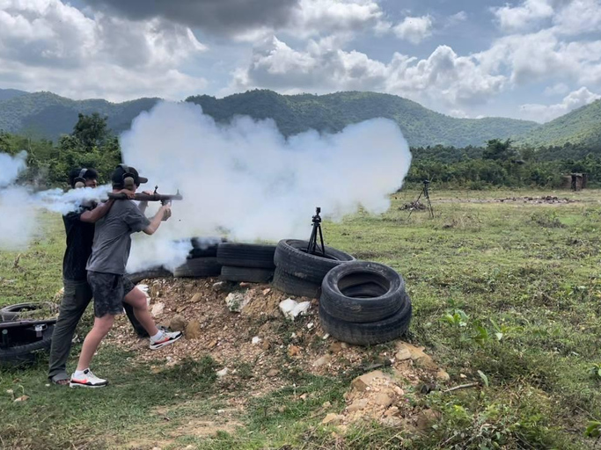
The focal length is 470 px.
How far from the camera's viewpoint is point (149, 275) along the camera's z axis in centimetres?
688

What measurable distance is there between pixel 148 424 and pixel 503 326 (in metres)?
3.70

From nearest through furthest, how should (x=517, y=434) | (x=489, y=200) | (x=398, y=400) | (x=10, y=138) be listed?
1. (x=517, y=434)
2. (x=398, y=400)
3. (x=489, y=200)
4. (x=10, y=138)

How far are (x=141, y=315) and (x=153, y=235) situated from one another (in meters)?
2.20

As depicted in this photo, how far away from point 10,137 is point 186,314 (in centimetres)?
2863

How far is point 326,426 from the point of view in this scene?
3.33 m

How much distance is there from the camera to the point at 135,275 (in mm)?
6840

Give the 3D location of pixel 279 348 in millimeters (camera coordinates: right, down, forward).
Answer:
(-230, 1359, 5131)

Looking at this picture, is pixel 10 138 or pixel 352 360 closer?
pixel 352 360

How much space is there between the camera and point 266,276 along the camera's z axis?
6.18 meters

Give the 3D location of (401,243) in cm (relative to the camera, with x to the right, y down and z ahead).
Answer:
(256, 48, 1171)

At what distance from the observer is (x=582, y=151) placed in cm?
5655

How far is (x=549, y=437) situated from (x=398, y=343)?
172 centimetres

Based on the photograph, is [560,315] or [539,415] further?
[560,315]

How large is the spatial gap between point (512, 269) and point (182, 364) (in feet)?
20.1

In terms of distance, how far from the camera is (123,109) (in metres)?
71.2

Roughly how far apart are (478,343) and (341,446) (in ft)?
6.26

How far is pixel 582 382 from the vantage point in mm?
4217

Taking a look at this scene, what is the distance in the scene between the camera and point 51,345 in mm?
4685

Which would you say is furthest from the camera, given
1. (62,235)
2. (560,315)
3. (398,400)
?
(62,235)

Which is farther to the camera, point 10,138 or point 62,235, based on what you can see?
point 10,138

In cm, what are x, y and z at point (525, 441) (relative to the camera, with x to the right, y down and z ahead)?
(149, 143, 303)

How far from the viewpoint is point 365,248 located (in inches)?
441
